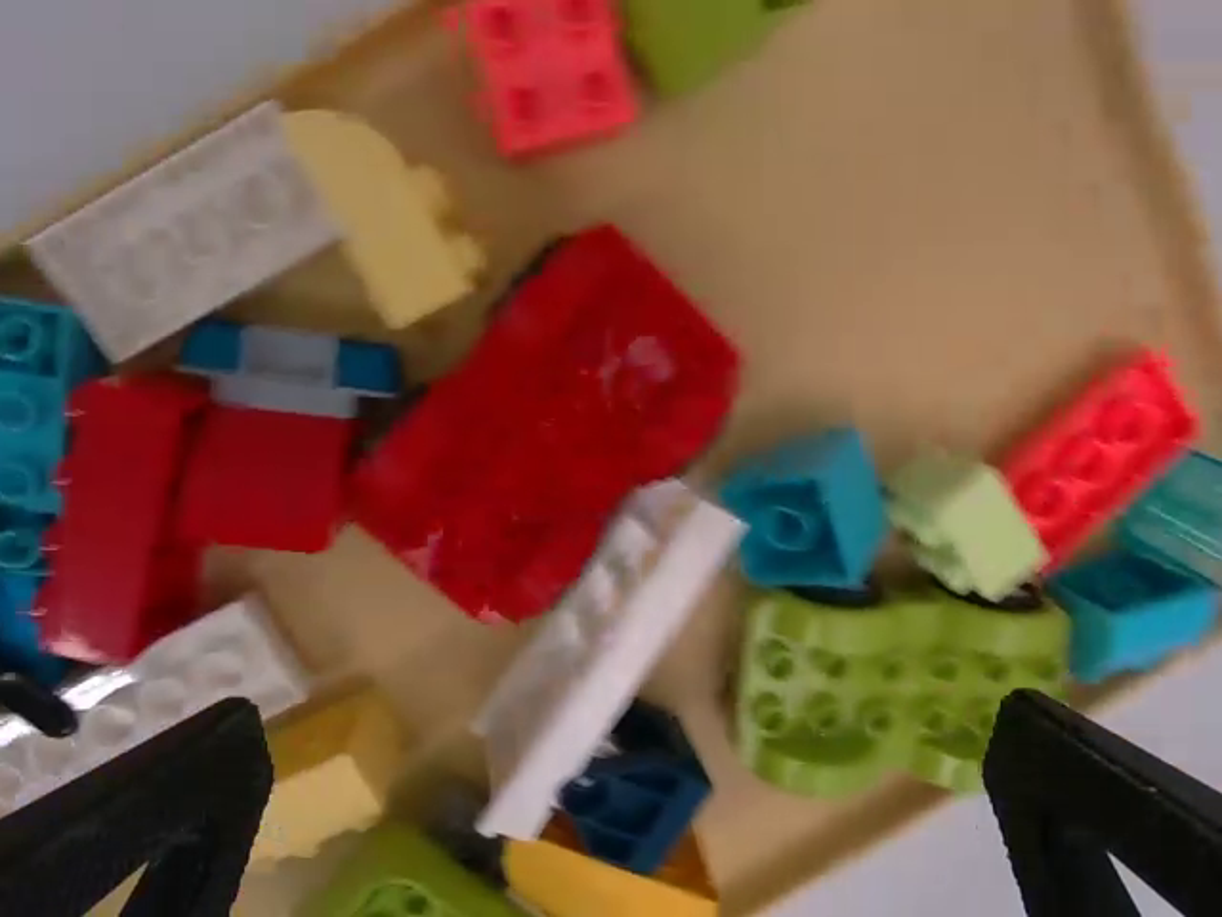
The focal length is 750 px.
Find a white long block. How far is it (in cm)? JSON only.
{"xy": [606, 661], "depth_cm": 18.6}
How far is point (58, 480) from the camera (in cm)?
16.4
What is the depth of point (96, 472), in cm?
16.3
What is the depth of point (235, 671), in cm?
19.4
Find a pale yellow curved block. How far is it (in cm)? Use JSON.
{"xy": [394, 214], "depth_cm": 16.3}
